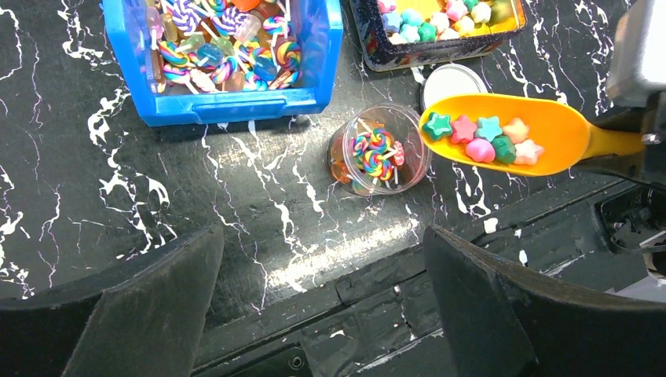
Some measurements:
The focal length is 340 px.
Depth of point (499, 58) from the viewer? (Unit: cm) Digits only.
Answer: 41.3
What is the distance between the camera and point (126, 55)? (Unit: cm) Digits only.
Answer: 21.5
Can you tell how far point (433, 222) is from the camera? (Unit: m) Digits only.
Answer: 0.373
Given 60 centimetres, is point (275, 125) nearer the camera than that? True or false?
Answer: True
